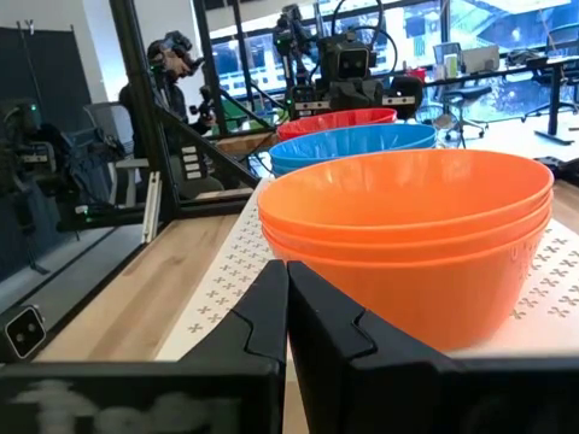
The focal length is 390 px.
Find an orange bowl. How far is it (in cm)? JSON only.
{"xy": [398, 197], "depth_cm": 21.8}
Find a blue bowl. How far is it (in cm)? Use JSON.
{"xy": [315, 148], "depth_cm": 33.3}
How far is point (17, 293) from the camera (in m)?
2.576
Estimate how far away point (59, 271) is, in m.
2.795
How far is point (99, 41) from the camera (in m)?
3.475
